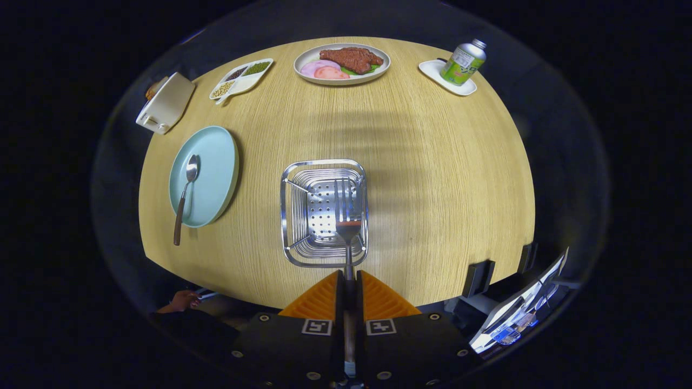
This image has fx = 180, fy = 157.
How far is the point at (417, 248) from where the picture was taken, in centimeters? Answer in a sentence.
Seen from the camera, the point at (417, 248) lies at a depth of 24.6cm.
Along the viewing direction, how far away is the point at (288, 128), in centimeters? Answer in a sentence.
The camera is separated from the point at (288, 128) by 26.4cm.
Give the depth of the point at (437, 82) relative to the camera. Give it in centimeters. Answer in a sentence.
The distance between the lens and the point at (437, 82) is 26.7cm.
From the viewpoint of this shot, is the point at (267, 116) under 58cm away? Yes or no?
Yes.
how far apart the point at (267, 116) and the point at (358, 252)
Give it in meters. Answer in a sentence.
The direct distance between the point at (267, 116) and the point at (358, 252) works out to 0.313m.
